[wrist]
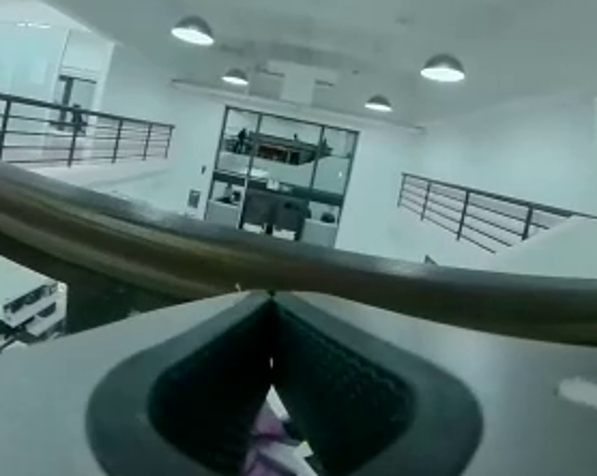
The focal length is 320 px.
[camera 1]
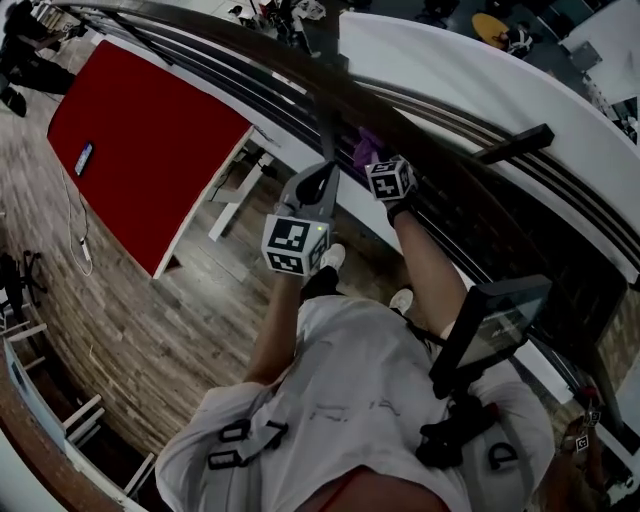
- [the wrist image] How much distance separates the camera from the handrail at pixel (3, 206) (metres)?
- 0.23 m
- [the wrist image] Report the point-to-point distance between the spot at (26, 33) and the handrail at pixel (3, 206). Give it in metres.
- 6.54 m
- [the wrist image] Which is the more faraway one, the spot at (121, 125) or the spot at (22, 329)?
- The spot at (121, 125)
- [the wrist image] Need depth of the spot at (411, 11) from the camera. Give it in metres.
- 3.75 m
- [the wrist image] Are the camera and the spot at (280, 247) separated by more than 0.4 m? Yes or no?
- No
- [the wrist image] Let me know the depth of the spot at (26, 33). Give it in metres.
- 3.70 m
